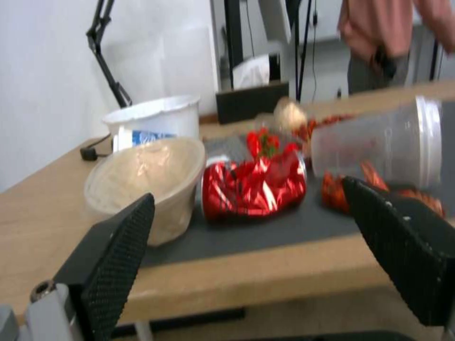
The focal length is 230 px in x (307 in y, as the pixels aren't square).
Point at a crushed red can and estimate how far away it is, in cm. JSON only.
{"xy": [256, 188], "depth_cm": 29.6}
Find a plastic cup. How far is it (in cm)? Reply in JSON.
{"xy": [398, 140], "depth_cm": 27.9}
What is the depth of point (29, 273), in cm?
28.2
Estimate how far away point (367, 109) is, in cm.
64.8
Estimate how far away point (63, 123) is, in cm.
85.1
